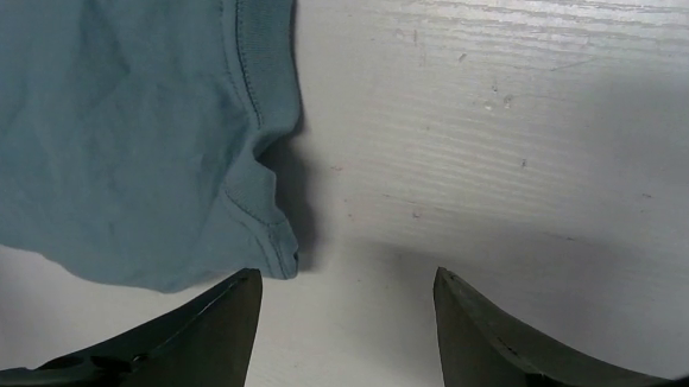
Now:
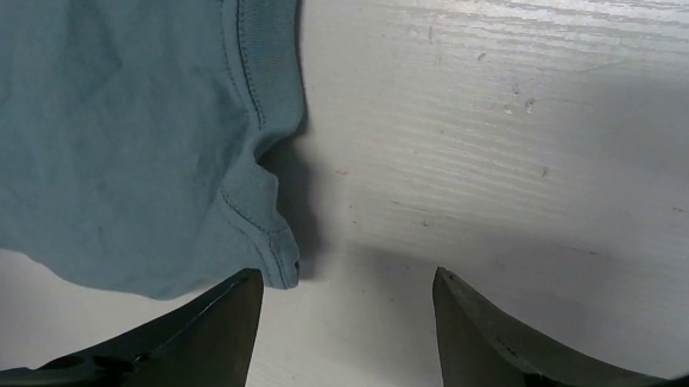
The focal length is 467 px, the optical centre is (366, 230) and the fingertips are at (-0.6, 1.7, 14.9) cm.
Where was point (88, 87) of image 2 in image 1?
[99, 92]
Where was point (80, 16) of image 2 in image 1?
[91, 27]
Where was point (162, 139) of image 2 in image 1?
[168, 140]
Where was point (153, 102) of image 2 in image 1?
[160, 106]
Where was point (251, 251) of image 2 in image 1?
[252, 243]
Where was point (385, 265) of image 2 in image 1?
[379, 255]
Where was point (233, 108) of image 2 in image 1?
[234, 110]
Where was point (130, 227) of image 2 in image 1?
[138, 223]
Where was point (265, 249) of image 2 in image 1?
[265, 240]
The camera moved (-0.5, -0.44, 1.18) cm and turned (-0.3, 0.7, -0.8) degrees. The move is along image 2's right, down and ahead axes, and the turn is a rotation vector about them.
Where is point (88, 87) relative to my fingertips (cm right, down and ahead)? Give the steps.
Match in image 1: (99, 92)
Lens distortion: small
Corrected for the turn = (99, 92) rotated by (0.3, -0.7, 0.8) degrees = (93, 85)
Disparity in x = 93 - 88 = 5 px, too small to triangulate
Depth ≈ 19.9 cm
Right of the camera ≈ -12.0 cm
Down from the camera ≈ -6.2 cm
Offset = (right, down, depth) - fingertips = (-12.0, -6.2, 19.9) - (-0.6, 1.7, 14.9) = (-11.4, -7.9, 5.0) cm
Between the fingers? no
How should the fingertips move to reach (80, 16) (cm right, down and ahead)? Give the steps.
Match in image 1: (91, 27)
Lens distortion: small
Corrected for the turn = (91, 27) rotated by (0.3, -0.7, 0.8) degrees = (86, 19)
Disparity in x = 86 - 80 = 6 px, too small to triangulate
Depth ≈ 18.7 cm
Right of the camera ≈ -11.6 cm
Down from the camera ≈ -8.7 cm
Offset = (right, down, depth) - fingertips = (-11.6, -8.7, 18.7) - (-0.6, 1.7, 14.9) = (-11.0, -10.4, 3.8) cm
Between the fingers? no
